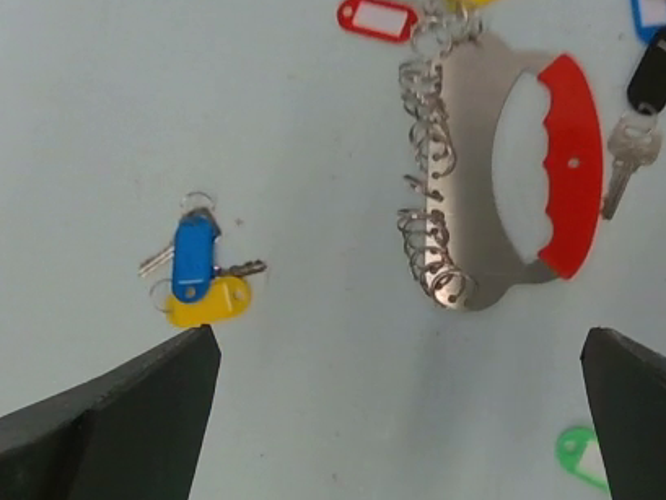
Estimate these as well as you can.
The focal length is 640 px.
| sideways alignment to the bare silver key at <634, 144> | Right by 11.7 centimetres |
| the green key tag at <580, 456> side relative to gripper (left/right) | Right |
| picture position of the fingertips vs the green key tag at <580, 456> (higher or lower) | Higher |
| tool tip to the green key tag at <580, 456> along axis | 3.8 centimetres |
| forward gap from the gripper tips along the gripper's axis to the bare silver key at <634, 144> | 16.9 centimetres |
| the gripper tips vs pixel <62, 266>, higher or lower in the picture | Lower |
